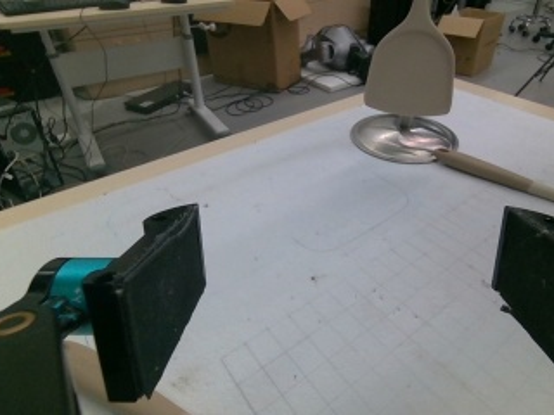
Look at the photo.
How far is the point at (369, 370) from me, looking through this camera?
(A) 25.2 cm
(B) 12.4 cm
A
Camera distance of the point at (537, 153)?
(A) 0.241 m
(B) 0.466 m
B
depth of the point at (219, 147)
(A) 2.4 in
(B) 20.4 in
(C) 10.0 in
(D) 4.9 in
B
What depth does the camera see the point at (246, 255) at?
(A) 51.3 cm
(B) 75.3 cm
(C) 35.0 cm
C
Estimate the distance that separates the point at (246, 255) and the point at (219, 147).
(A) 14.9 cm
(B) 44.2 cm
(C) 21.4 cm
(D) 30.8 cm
C
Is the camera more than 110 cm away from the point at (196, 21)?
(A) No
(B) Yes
B
